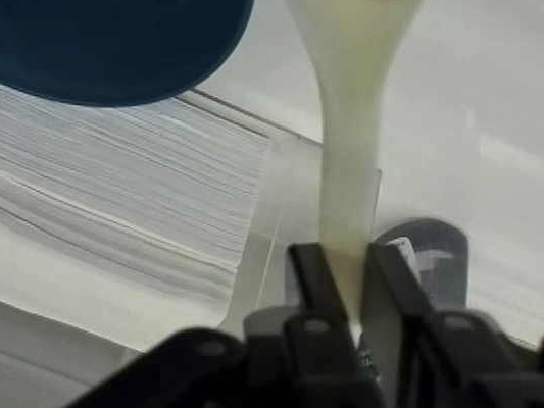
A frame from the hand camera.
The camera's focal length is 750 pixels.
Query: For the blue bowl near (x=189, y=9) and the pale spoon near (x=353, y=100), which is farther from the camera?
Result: the blue bowl
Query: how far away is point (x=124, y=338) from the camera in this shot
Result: approximately 0.413 metres
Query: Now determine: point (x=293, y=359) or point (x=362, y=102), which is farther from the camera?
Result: point (x=362, y=102)
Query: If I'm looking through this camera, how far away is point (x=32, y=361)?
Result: approximately 0.431 metres
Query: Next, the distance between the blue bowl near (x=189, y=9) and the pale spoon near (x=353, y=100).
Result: approximately 0.169 metres
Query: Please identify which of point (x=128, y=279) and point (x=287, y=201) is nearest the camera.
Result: point (x=128, y=279)
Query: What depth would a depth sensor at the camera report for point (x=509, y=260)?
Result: approximately 0.497 metres
